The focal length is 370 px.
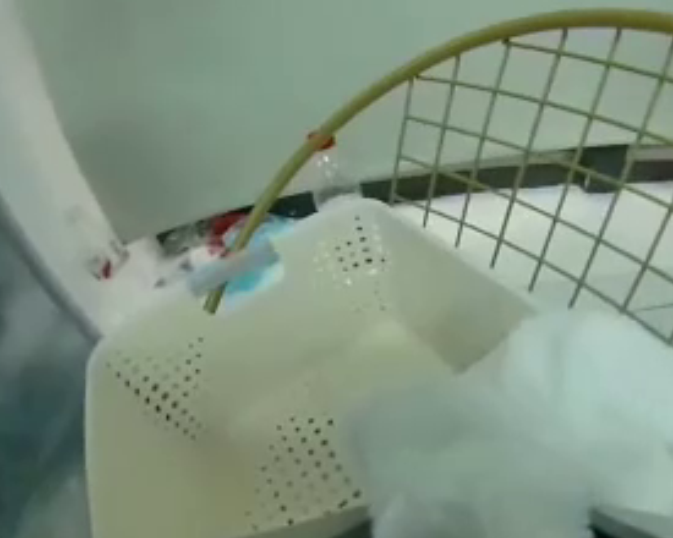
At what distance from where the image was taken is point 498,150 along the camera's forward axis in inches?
23.49

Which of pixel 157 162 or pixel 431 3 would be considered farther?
pixel 157 162

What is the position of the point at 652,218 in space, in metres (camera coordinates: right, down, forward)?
(0.620, -0.128, 0.563)

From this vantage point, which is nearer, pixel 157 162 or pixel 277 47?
pixel 277 47

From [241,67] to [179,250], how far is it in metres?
0.389

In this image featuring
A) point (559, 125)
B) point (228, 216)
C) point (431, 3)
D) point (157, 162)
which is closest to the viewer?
point (431, 3)

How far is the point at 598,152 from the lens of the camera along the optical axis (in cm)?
57.1

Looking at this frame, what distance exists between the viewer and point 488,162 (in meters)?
0.620

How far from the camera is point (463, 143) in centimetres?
59.7

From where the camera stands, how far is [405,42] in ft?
1.668

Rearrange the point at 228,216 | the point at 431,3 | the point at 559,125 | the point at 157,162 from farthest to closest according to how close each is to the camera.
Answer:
1. the point at 228,216
2. the point at 157,162
3. the point at 559,125
4. the point at 431,3

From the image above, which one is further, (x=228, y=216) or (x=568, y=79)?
(x=228, y=216)

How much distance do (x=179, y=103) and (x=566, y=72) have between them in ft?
1.979

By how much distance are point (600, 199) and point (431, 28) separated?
18.28 inches

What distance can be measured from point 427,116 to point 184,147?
0.384 meters

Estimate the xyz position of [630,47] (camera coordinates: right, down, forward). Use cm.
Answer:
(44.1, -40.0, 44.2)

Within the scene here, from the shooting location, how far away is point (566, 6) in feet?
1.426

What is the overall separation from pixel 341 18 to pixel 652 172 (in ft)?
2.353

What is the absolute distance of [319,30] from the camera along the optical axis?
0.510 metres

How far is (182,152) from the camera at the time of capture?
0.619m

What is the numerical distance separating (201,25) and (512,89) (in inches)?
18.52

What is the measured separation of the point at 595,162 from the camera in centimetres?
58.3

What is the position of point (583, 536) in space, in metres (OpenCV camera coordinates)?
(0.055, 0.067, 0.061)
